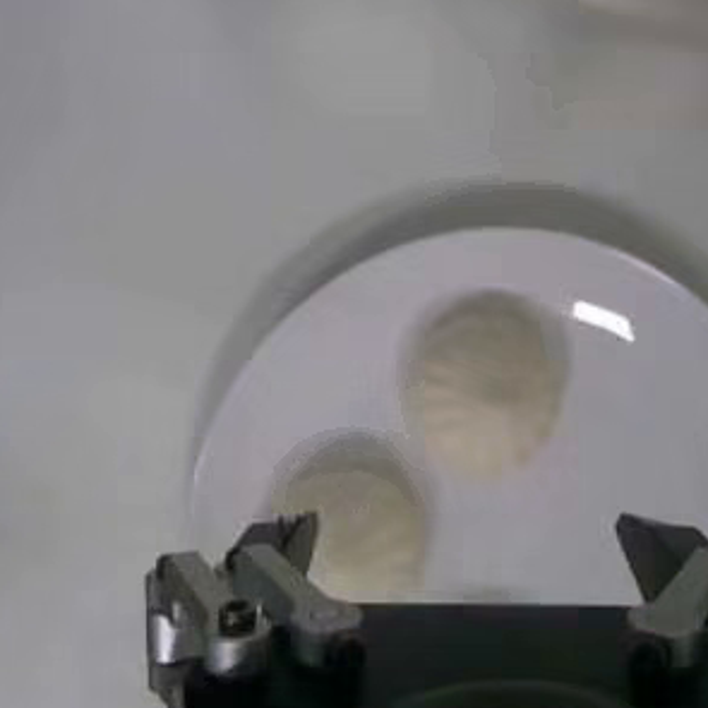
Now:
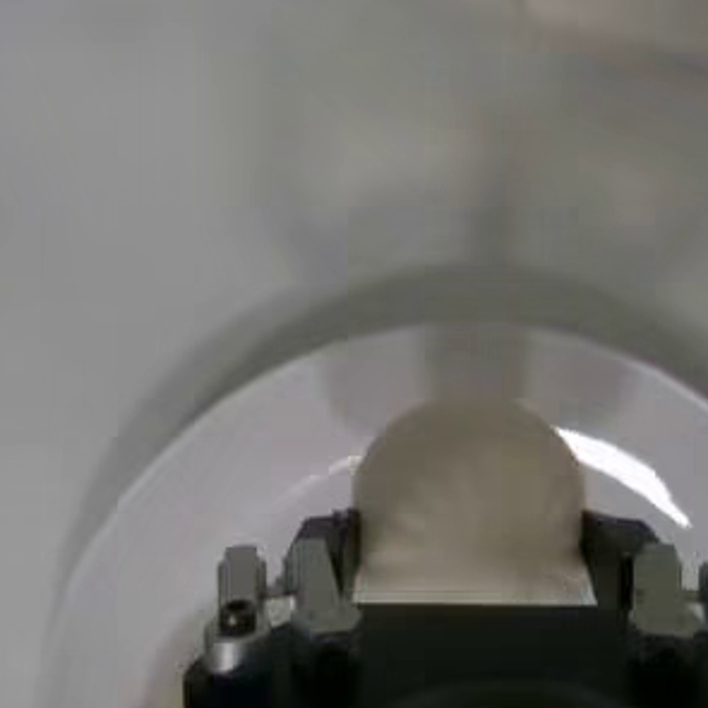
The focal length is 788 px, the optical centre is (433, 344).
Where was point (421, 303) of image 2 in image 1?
[474, 213]
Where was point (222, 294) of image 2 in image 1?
[322, 201]
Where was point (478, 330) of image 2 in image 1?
[520, 232]
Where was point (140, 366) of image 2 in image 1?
[259, 254]
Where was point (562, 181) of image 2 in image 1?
[587, 121]
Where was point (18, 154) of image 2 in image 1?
[170, 88]
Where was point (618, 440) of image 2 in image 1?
[622, 322]
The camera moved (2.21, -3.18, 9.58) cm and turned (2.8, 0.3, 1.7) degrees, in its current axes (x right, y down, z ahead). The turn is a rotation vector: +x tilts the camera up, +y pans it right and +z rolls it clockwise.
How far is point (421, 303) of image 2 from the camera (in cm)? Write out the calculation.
Match in image 1: (474, 213)
Lens distortion: small
Without the rotation = (474, 213) rotated by (-2.8, -0.3, -1.7) degrees = (466, 251)
Shift in y = 251 - 303 = -52 px
Pixels from centre = 251 - 344 = -93 px
Depth = (focal length × move down - pixels from centre × move ahead) / shift = (788 × (-3.18) - (-93) × 9.58) / (-52) = (-2505.84 - (-890.94)) / (-52) = -1614.9 / (-52) = 31.1 cm
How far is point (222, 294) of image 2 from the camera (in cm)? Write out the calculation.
Match in image 1: (322, 201)
Lens distortion: small
Without the rotation = (322, 201) rotated by (-2.8, -0.3, -1.7) degrees = (315, 244)
Shift in x = 315 - 222 = 93 px
Pixels from centre = 315 - 433 = -118 px
Depth = (focal length × move right - pixels from centre × move ahead) / shift = (788 × 2.21 - (-118) × 9.58) / 93 = (1741.48 - (-1130.44)) / 93 = 2871.92 / 93 = 30.9 cm
